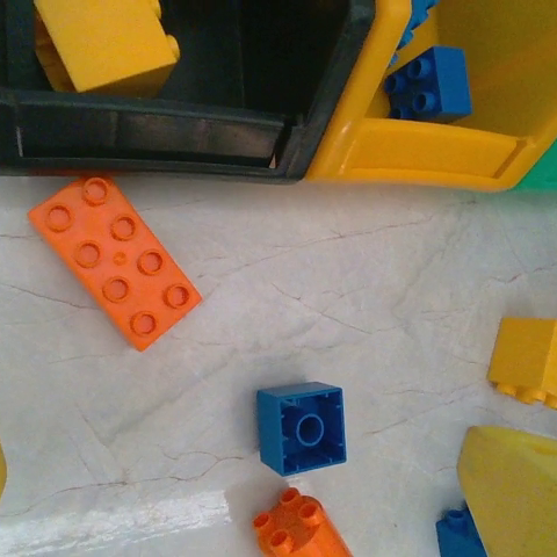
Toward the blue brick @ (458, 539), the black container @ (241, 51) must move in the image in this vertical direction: down.
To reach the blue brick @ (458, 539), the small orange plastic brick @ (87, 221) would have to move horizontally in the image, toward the right.
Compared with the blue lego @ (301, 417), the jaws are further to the left in the image.
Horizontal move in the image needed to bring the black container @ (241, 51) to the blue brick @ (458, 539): right.
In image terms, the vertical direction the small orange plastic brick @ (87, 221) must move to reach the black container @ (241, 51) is up.
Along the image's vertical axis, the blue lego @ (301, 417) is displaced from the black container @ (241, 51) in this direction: down.
